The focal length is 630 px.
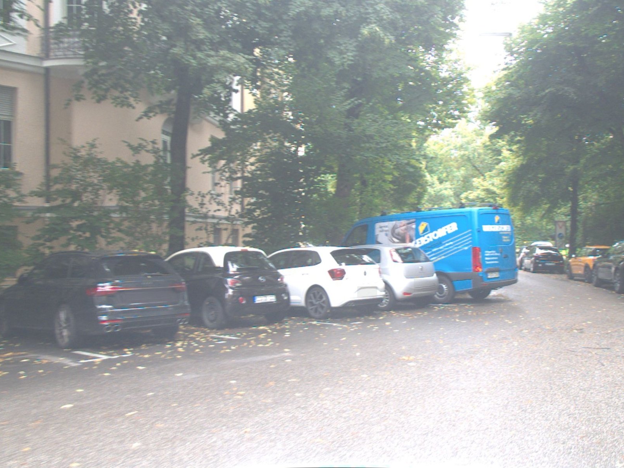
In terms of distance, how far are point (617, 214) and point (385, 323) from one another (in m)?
26.9

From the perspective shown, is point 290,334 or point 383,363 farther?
point 290,334

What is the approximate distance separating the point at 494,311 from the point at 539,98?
60.6 feet

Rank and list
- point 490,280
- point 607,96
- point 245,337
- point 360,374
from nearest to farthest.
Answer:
point 360,374 → point 245,337 → point 490,280 → point 607,96

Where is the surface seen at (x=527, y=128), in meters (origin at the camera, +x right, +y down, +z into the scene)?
(10.18, -4.73, 29.43)

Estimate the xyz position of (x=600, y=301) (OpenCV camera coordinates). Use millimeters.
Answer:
(7701, 1719, 16527)

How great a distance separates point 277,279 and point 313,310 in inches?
62.0

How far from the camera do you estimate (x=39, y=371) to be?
7606 mm

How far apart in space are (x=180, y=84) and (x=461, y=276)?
823 cm

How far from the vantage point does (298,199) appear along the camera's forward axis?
1767 centimetres

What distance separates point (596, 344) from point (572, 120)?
2017 centimetres

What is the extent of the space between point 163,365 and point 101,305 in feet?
6.00

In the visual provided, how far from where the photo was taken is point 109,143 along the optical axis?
19478 millimetres

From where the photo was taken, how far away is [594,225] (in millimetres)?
34053

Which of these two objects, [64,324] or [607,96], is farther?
[607,96]

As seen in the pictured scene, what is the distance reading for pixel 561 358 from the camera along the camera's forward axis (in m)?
8.34

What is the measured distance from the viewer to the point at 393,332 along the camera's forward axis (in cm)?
1058

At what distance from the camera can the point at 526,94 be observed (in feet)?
97.3

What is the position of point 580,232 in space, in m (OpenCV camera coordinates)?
(14.86, -0.08, 34.33)

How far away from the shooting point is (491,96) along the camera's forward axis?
30374 mm

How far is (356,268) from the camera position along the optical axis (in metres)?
12.9

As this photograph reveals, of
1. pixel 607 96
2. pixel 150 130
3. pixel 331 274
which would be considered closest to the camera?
pixel 331 274

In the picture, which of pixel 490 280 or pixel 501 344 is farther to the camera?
pixel 490 280
